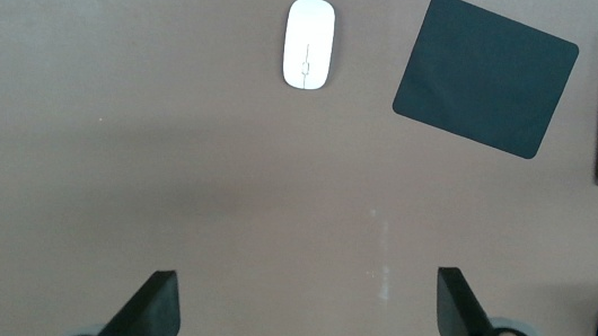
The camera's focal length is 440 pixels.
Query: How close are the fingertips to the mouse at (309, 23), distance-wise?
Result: 42.1 centimeters
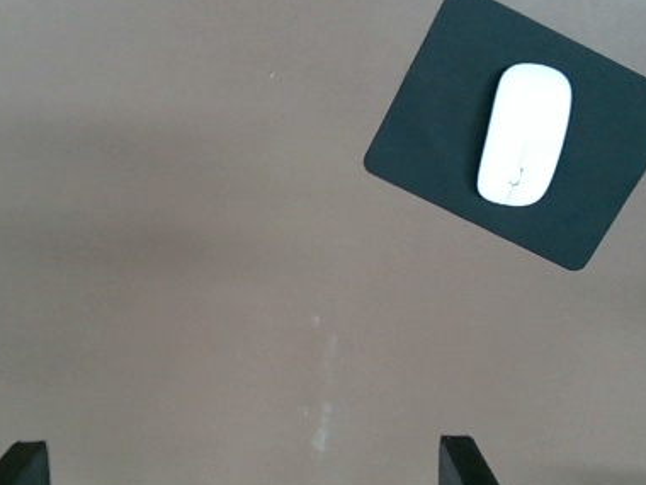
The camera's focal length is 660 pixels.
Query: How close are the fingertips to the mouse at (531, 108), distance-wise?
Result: 42.4 centimeters
